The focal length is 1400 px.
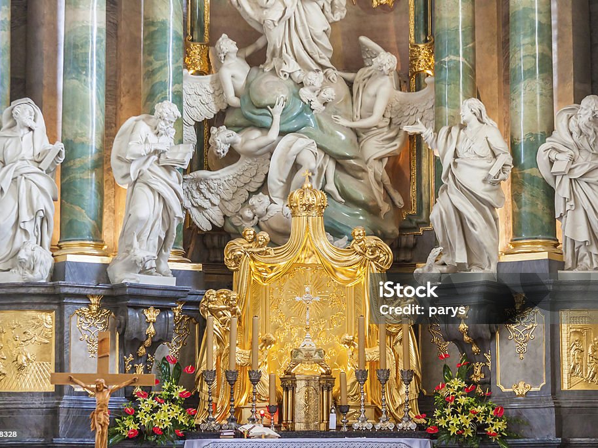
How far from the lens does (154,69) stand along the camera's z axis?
1668cm

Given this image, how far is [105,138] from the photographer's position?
17.4 m

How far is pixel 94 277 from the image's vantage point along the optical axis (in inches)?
611

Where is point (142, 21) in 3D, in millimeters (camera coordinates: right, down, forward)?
(-1924, -2490, 17241)

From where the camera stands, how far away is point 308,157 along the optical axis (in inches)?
669

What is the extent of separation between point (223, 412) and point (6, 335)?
8.45ft

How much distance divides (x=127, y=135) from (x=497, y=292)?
4469 mm

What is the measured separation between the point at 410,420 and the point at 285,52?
493cm

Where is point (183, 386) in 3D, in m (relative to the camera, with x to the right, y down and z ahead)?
(-1.34, 1.88, 16.25)

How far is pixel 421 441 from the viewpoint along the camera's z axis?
14582mm

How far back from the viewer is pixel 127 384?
42.4 ft

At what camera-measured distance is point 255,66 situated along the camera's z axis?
17674 mm

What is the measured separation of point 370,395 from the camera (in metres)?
16.0

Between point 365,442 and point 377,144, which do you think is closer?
point 365,442

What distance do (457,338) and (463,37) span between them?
3.69 metres

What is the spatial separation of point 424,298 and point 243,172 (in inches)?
112

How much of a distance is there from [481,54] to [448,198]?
3.03m

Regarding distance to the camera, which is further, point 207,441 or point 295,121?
point 295,121

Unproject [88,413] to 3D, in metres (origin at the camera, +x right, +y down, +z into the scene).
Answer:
(-2.26, 2.03, 15.02)

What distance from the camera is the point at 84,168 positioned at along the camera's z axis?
15.9 m
